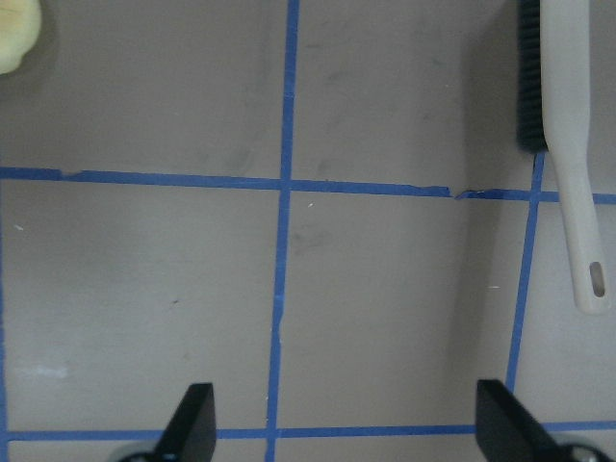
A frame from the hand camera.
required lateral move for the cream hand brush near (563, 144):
Right
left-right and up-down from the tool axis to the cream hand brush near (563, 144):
Right: 19.6 cm; up: 11.0 cm
